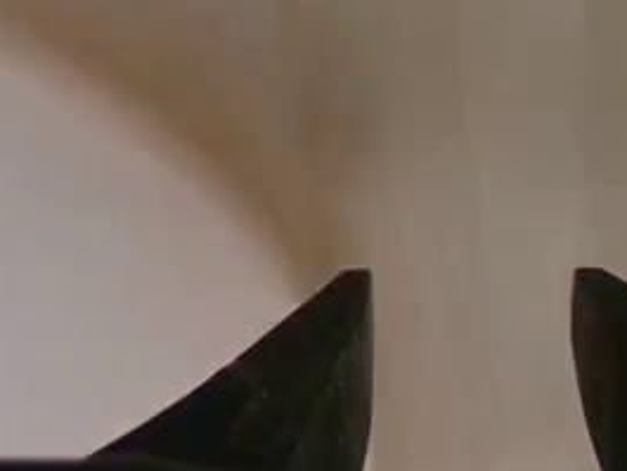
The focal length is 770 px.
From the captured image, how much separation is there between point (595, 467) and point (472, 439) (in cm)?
3.1

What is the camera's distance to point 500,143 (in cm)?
13.2

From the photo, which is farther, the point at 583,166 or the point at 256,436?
the point at 583,166

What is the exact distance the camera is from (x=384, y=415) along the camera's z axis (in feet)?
0.551

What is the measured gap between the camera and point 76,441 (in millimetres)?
166

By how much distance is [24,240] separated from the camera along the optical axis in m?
0.139

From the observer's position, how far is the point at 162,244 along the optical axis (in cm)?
13.9

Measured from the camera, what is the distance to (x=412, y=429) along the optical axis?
170 millimetres

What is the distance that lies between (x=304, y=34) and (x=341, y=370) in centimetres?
6.6

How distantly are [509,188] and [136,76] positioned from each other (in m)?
0.067

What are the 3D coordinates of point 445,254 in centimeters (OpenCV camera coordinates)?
(2.5, 0.4, 14.5)

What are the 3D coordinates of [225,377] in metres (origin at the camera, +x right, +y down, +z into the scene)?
(-0.008, 0.013, 0.074)

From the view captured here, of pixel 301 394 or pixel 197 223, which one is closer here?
pixel 301 394

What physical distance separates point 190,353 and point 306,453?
90 millimetres

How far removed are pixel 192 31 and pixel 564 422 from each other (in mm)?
113

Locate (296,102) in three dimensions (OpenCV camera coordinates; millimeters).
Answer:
(-3, -22, 130)

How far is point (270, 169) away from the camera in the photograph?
0.137 meters

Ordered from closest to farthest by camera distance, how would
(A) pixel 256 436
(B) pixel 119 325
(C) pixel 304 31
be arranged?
(A) pixel 256 436
(C) pixel 304 31
(B) pixel 119 325

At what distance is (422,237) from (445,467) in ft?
0.203

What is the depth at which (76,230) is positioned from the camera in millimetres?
137

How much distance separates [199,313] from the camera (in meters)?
0.145

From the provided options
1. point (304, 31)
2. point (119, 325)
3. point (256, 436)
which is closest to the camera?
point (256, 436)

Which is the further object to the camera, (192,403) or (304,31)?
(304,31)
